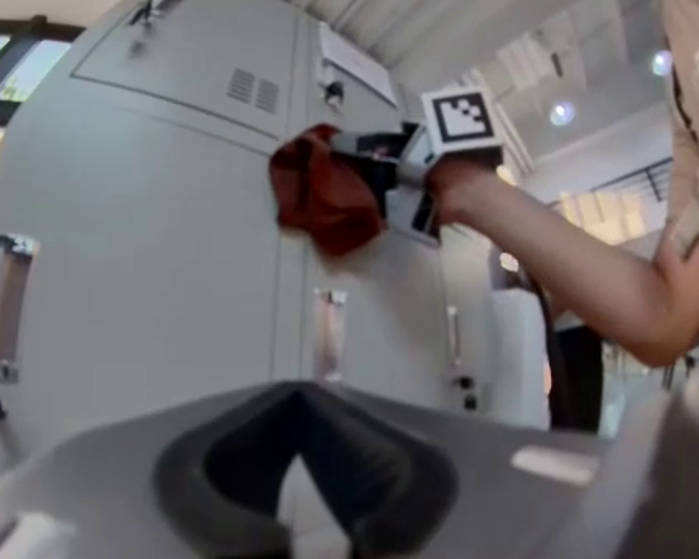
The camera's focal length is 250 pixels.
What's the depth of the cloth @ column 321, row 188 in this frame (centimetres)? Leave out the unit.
24.3
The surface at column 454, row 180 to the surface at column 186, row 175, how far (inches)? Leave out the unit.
10.0
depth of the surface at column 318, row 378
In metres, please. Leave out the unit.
0.244
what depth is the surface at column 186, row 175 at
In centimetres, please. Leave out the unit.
18.2
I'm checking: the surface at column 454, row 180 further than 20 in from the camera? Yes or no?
no
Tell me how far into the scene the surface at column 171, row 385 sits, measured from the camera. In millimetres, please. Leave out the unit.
152
